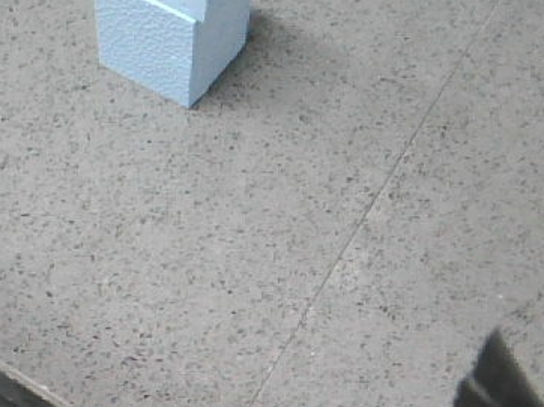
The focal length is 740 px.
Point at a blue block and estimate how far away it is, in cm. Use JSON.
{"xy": [172, 53], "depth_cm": 37.3}
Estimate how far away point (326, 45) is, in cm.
43.4
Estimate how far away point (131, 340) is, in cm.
32.2
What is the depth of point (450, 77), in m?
0.427
